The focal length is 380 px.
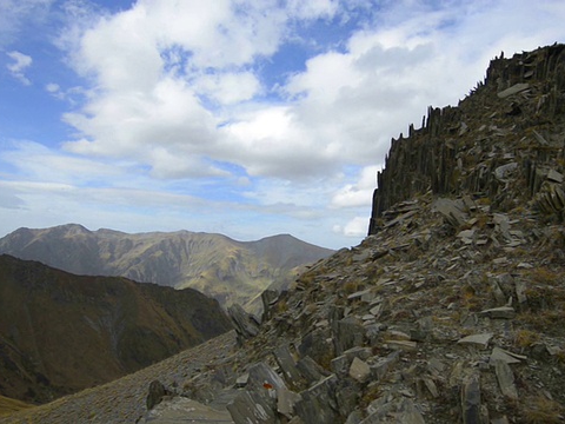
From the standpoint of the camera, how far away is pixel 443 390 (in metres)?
10.6

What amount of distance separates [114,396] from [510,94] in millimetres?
50985

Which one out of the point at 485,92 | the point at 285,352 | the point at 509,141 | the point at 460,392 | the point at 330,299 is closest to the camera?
the point at 460,392

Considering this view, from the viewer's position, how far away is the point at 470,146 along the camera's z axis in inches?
1387

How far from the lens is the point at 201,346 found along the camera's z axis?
44932 millimetres

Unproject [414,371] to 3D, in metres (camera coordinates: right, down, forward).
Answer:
(4.01, 4.83, 11.54)

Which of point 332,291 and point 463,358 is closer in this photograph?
point 463,358

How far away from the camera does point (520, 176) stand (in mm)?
25565

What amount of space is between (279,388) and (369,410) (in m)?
3.45

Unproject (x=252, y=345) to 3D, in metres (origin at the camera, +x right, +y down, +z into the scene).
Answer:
(-2.15, 9.63, 27.57)

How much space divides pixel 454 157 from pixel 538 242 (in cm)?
1740

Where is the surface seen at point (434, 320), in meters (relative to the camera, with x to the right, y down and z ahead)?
(6.04, 4.31, 15.07)

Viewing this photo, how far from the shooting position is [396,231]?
31.7 metres

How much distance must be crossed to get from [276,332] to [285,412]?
48.5 feet

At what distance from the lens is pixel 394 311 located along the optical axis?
1732 centimetres

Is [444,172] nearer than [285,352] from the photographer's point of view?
No

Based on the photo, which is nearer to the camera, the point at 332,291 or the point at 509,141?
the point at 332,291

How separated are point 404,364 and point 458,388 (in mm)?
1944

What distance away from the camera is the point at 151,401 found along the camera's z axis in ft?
65.7

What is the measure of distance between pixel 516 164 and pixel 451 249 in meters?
10.8

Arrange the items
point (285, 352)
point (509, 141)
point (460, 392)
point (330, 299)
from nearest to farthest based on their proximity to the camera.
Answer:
point (460, 392)
point (285, 352)
point (330, 299)
point (509, 141)

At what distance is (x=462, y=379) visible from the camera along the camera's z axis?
35.3ft

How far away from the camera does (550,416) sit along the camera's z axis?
30.4ft
